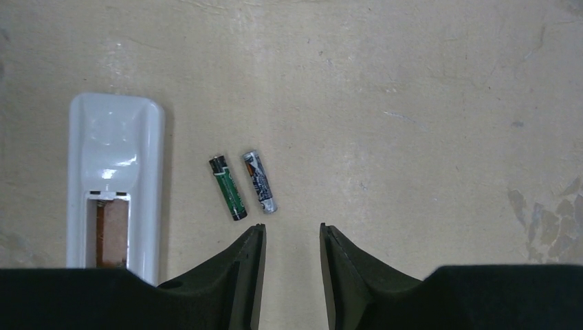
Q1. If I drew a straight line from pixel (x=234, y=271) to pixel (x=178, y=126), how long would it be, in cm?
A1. ~13.3 centimeters

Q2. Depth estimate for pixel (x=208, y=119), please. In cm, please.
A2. ~19.2 centimeters

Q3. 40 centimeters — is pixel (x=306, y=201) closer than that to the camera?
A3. yes

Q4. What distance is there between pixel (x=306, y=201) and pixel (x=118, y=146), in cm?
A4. ~12.0 centimeters

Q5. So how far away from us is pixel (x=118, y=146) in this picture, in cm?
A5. ~16.5 centimeters

